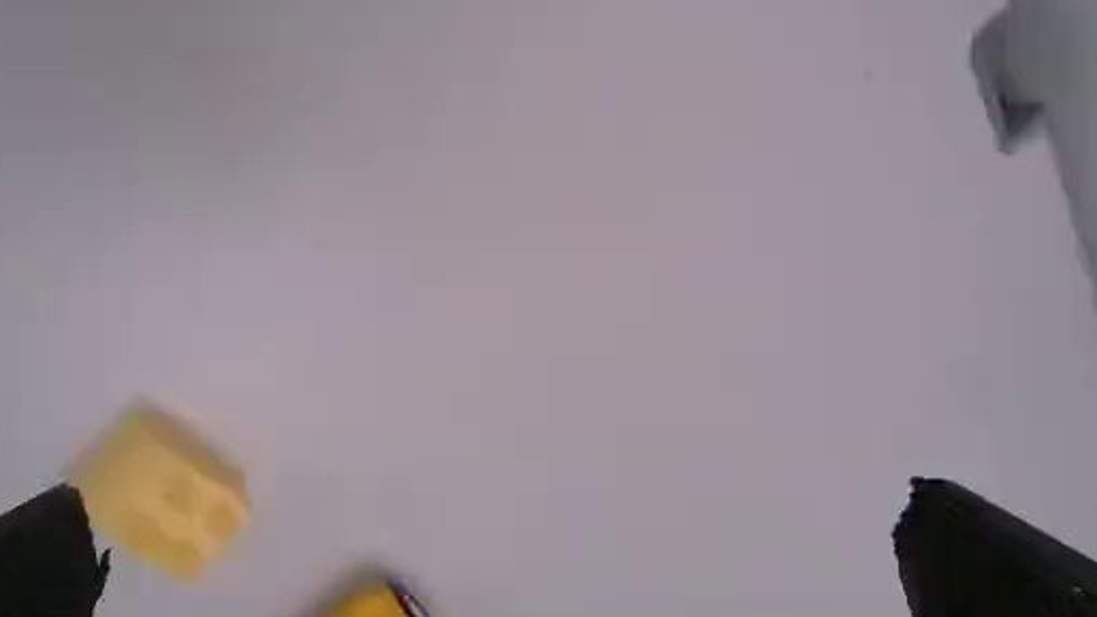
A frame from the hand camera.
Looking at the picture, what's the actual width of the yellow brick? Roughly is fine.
about 5 cm
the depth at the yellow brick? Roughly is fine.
about 25 cm
